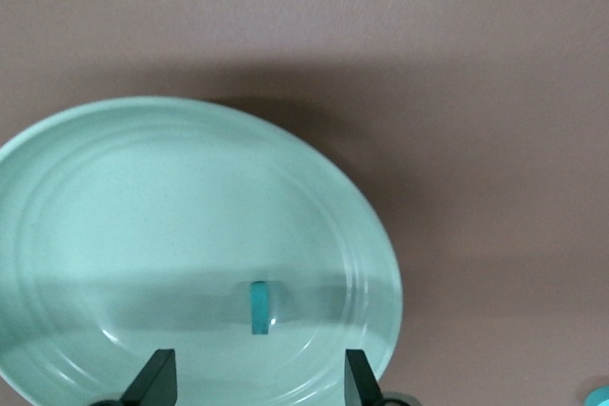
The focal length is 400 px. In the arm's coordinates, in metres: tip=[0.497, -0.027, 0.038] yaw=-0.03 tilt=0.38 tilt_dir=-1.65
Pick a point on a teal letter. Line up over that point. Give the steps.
Teal letter: at (262, 307)
Going straight down, the gripper lands at: (264, 315)
Error right in the image ≈ -0.001 m
Error up in the image ≈ 0.004 m
Image right, in the arm's axes = (cos(yaw), sin(yaw)) = (cos(-0.03), sin(-0.03)) = (1.000, -0.030)
Image up, in the arm's axes = (-sin(yaw), cos(yaw)) = (0.030, 1.000)
Move = error right × image right + error up × image up = -0.001 × (1.000, -0.030) + 0.004 × (0.030, 1.000) = (-0.001, 0.004) m
New position = tip + move = (0.497, -0.027) + (-0.001, 0.004) = (0.496, -0.023) m
Length of the move = √((-0.001)² + 0.004²) = 0.004 m
Lined up already (within 0.02 m)? 0.004 < 0.02, so yes
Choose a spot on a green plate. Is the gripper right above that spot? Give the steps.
Green plate: at (109, 222)
Going straight down, the gripper lands at: (264, 315)
Error right in the image ≈ -0.071 m
Error up in the image ≈ 0.045 m
Image right, in the arm's axes = (cos(yaw), sin(yaw)) = (cos(-0.03), sin(-0.03)) = (1.000, -0.030)
Image up, in the arm's axes = (-sin(yaw), cos(yaw)) = (0.030, 1.000)
Move = error right × image right + error up × image up = -0.071 × (1.000, -0.030) + 0.045 × (0.030, 1.000) = (-0.070, 0.047) m
New position = tip + move = (0.497, -0.027) + (-0.070, 0.047) = (0.427, 0.020) m
Length of the move = √((-0.070)² + 0.047²) = 0.084 m
Lined up (within 0.02 m)? 0.084 ≥ 0.02, so no
